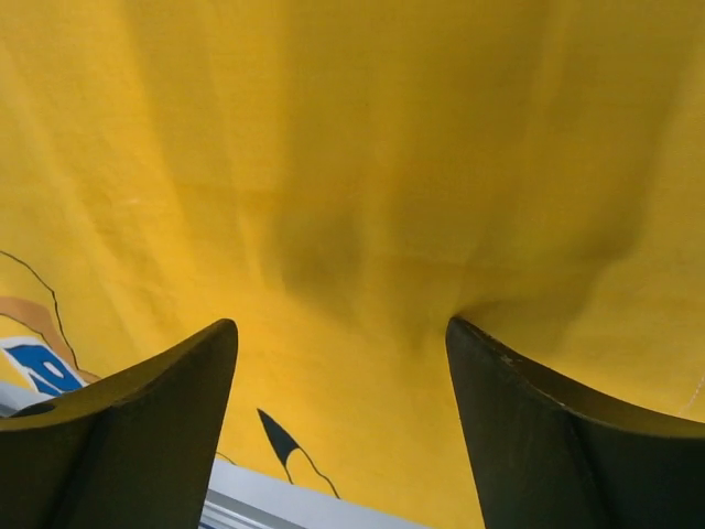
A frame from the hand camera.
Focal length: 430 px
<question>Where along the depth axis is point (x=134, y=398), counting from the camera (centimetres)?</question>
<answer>roughly 8.1 cm</answer>
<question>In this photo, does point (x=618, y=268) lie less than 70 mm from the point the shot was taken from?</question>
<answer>no</answer>
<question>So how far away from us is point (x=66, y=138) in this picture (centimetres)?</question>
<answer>roughly 15.4 cm</answer>
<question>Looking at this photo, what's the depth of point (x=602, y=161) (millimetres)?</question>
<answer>roughly 97 mm</answer>
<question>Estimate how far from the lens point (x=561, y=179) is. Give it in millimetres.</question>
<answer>roughly 102 mm</answer>
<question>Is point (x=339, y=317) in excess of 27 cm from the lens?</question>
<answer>no</answer>
